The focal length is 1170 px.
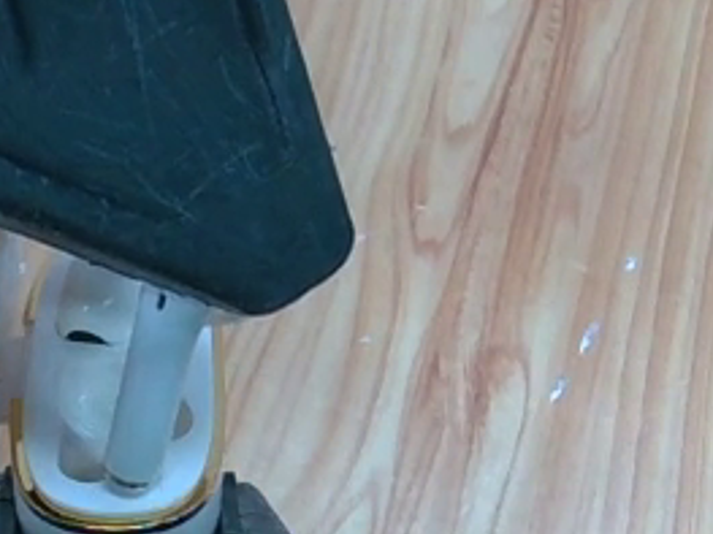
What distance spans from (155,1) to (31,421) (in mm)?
45

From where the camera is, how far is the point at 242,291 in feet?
0.332

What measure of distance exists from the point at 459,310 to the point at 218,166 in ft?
0.393

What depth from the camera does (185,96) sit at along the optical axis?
0.095 meters

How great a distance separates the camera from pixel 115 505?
112mm

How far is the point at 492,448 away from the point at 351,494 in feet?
0.081

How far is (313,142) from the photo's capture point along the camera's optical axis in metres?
0.103

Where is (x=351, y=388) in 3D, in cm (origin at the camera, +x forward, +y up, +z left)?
(20.4, -2.1, 0.2)

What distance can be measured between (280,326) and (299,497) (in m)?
0.032

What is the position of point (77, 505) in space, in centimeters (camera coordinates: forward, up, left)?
(11.1, -2.3, 2.7)

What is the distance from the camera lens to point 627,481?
0.198 metres

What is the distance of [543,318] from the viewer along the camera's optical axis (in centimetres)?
21.2

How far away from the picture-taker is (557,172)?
22.6 cm

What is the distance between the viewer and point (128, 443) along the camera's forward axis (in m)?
0.111

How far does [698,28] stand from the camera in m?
0.242

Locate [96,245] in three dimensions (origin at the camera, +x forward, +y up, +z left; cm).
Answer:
(9.1, 0.2, 2.1)

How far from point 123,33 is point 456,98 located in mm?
148

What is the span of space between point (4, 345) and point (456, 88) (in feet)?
0.437
